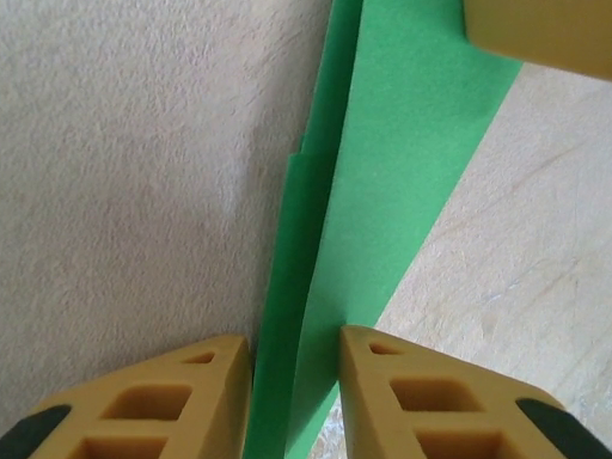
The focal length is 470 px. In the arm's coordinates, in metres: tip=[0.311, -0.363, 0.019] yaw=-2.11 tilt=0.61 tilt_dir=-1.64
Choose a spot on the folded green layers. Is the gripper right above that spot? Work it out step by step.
Folded green layers: pixel (408, 133)
Spot straight below the gripper: (287, 347)
Offset right in the picture ≈ 0.022 m
Offset up in the picture ≈ 0.043 m
Picture right, in the arm's axes = (cos(yaw), sin(yaw)) = (cos(-2.11), sin(-2.11)) = (-0.513, -0.858)
Picture up, in the arm's axes = (-sin(yaw), cos(yaw)) = (0.858, -0.513)
Move = offset right · picture right + offset up · picture up = 0.022 · (-0.513, -0.858) + 0.043 · (0.858, -0.513) = (0.026, -0.041) m
Target = tip + move = (0.311, -0.363) + (0.026, -0.041) = (0.337, -0.404) m
Length of the move = √(0.026² + (-0.041)²) = 0.049 m
Lined up (within 0.02 m)? 0.049 ≥ 0.02, so no
